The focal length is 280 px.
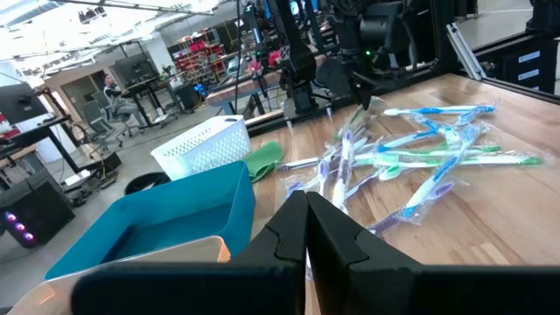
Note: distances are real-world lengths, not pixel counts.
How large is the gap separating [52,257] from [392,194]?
3.382m

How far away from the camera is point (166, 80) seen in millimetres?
4830

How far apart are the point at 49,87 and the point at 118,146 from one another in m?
1.338

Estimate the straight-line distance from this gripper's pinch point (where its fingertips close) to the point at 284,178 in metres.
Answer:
0.401

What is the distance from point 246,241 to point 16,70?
5.707 meters

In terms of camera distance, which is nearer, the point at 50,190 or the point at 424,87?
the point at 424,87

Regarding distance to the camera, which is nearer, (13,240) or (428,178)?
(428,178)

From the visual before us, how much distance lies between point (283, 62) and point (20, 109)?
12.988ft

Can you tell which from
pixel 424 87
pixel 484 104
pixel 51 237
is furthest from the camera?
pixel 51 237

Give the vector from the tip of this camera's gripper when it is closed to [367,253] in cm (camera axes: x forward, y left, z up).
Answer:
(-4.8, -0.9, -0.1)

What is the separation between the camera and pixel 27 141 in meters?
3.239

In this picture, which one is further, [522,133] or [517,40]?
[517,40]

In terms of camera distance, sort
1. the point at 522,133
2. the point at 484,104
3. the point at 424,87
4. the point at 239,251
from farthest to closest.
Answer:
the point at 424,87 → the point at 484,104 → the point at 522,133 → the point at 239,251

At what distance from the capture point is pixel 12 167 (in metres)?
3.257

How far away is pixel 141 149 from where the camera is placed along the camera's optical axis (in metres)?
4.771

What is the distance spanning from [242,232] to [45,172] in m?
4.124

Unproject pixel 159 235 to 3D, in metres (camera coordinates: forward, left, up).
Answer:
(0.480, 0.208, -0.129)

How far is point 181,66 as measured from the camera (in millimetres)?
4851

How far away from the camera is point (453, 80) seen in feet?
2.154

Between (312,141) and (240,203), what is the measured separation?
28.2cm

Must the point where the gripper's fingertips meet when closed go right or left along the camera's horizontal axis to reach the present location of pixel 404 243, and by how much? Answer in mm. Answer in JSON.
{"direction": "right", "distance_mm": 119}

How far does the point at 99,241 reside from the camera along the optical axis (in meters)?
0.448

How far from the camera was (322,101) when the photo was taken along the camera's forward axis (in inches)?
30.18

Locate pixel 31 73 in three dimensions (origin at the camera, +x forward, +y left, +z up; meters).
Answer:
(4.324, 3.874, 1.334)

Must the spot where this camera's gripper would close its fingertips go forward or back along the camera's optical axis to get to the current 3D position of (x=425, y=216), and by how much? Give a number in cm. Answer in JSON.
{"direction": "forward", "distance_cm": 20.9}

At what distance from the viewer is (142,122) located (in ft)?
16.158

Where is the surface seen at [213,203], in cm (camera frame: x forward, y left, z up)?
(50.3, 12.3, -7.7)
